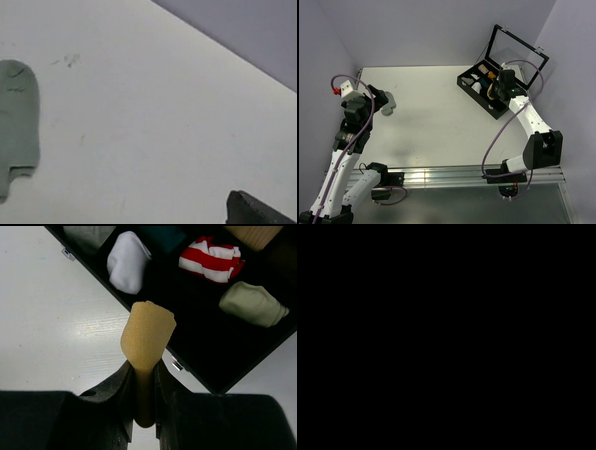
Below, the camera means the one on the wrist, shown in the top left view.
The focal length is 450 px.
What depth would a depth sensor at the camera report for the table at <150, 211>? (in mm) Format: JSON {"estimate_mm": 510}
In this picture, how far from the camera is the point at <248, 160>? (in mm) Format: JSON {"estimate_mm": 620}
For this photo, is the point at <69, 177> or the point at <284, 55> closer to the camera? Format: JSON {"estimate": "point at <69, 177>"}
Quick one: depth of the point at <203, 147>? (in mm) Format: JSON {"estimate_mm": 593}
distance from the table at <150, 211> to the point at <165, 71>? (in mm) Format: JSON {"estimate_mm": 203}
